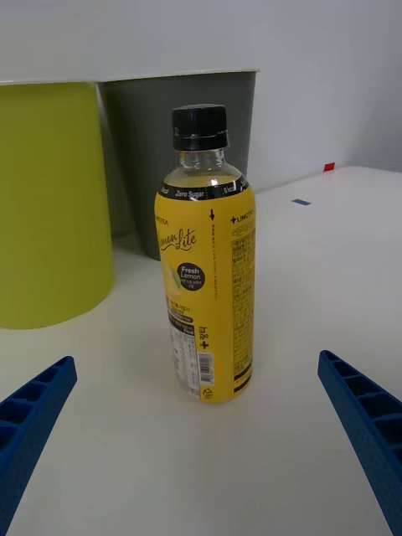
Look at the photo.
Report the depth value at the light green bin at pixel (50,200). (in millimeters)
Around 293 millimeters.
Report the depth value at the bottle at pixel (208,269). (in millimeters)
Around 193 millimeters.
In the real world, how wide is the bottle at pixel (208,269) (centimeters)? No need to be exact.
Something like 6 centimeters.
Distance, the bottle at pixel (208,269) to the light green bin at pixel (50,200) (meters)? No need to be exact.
Best guess: 0.18 meters.
